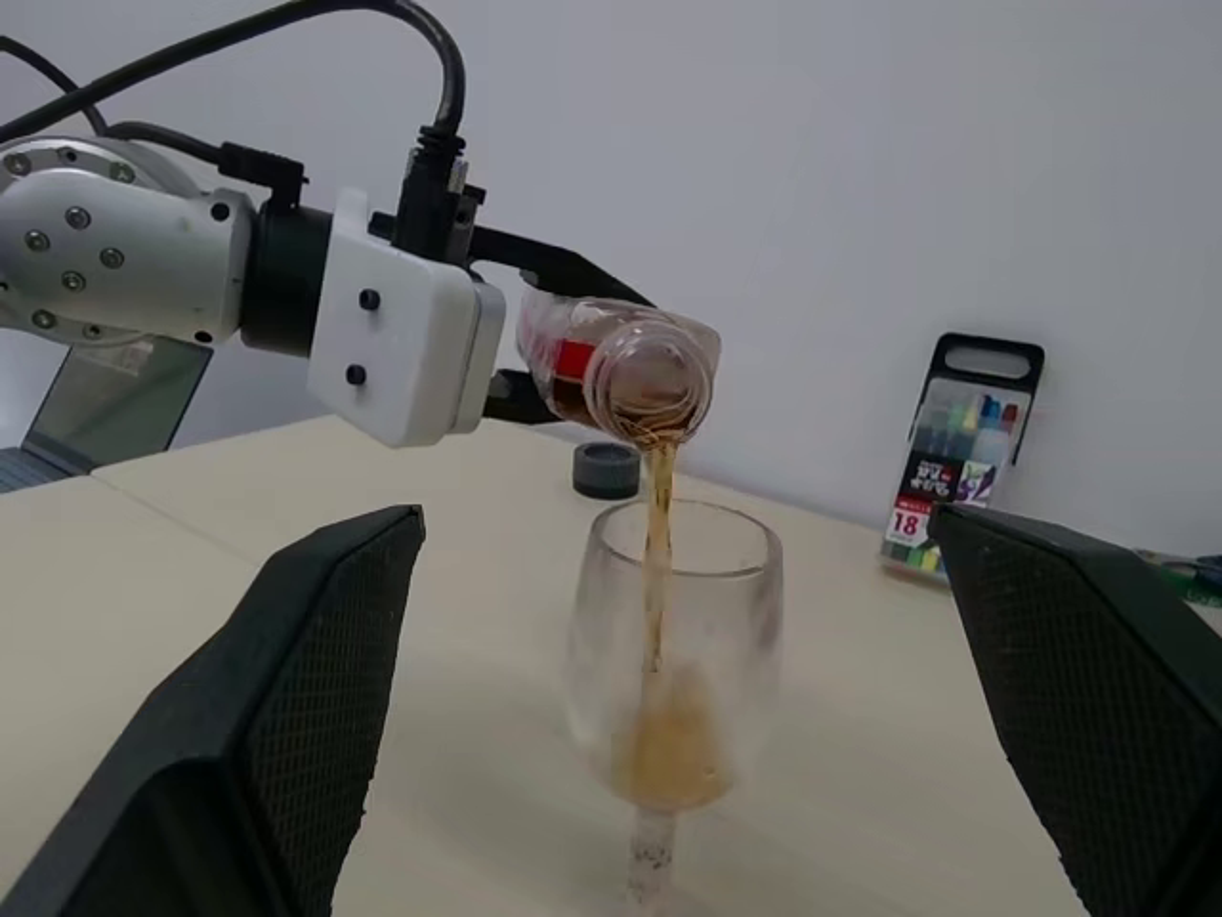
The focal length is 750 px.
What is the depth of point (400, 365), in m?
0.195
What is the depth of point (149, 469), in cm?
65.8
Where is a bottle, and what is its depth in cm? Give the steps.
Pixel: (621, 367)
Opposite edges: (598, 427), (629, 303)
Size in the image = √((629 − 598)² + (427 − 303)²) = 128 px
Real size ≈ 3.6 cm
Distance from the camera = focal length × real size ÷ size in the image = 750 × 3.6 ÷ 128 = 21.1 cm
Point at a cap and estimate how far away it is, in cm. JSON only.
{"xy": [604, 467], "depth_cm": 66.7}
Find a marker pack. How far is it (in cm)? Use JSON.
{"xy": [982, 381], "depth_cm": 57.5}
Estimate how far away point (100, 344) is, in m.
0.219
